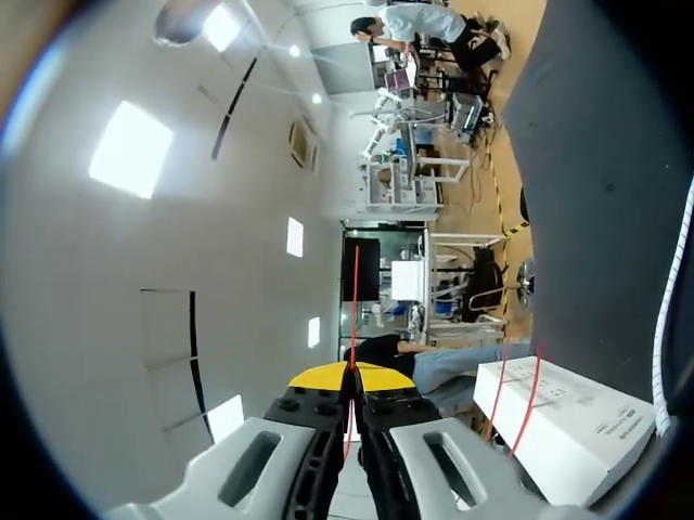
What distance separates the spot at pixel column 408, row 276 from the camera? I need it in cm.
201.9 cm

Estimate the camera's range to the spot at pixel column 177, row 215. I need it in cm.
140.6 cm

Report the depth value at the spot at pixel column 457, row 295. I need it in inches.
106.9 in

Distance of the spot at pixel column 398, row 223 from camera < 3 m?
No

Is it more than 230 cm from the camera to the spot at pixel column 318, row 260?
Yes

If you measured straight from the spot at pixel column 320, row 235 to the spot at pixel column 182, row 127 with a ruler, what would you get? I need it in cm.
382.0 cm

